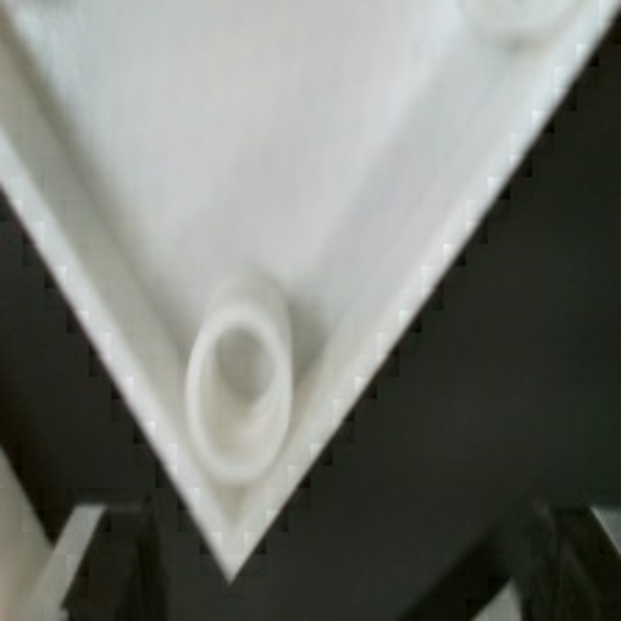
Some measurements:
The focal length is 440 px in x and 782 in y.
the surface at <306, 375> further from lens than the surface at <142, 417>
yes
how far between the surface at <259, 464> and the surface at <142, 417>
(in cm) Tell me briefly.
4 cm or so.
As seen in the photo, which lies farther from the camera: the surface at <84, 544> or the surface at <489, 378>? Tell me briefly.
The surface at <489, 378> is farther.
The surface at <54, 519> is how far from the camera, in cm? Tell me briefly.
It's roughly 17 cm from the lens.
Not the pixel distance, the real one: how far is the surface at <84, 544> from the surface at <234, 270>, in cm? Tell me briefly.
Straight line: 9 cm.
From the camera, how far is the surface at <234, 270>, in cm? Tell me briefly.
The camera is 16 cm from the surface at <234, 270>.
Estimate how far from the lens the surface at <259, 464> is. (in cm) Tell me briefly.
About 14 cm from the camera.
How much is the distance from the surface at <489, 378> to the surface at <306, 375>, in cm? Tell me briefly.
About 7 cm apart.
